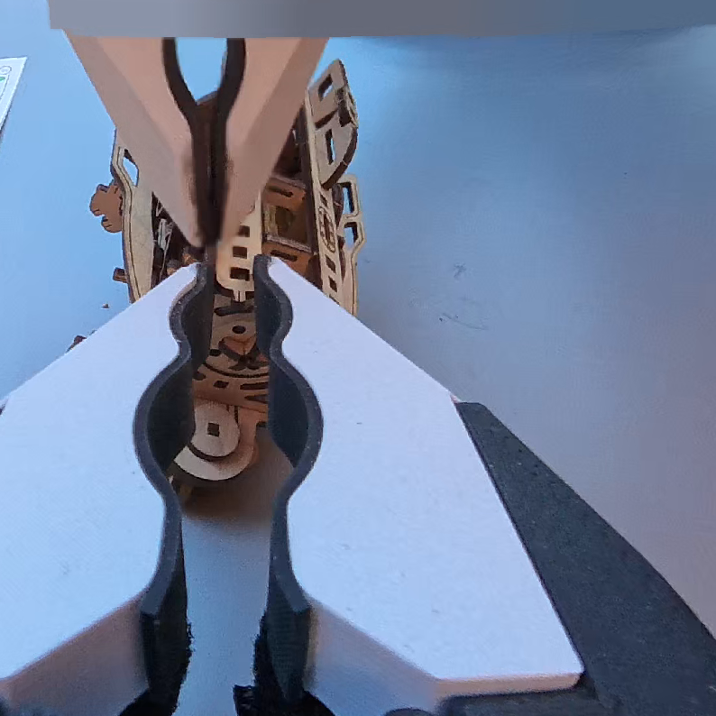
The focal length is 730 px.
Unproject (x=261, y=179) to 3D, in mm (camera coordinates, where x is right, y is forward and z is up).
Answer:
(-20, 142, 36)

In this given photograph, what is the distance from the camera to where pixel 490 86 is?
1.033ft

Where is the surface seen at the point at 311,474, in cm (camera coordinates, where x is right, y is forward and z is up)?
(-0.6, 8.6, -1.3)

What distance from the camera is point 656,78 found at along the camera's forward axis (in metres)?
0.32

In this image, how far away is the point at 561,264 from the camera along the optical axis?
10.15 inches

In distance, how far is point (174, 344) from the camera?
105mm

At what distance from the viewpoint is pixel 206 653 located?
0.18 m

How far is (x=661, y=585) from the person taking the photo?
0.258 ft

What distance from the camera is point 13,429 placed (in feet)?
0.28

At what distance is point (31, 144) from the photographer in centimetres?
28.6

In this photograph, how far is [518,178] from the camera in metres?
0.28
